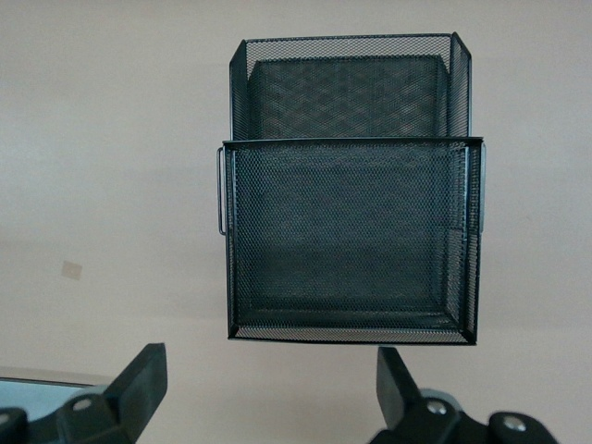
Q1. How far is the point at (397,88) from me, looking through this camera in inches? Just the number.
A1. 19

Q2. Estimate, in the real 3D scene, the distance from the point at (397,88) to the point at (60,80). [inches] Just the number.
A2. 19

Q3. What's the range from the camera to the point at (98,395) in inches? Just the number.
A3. 4

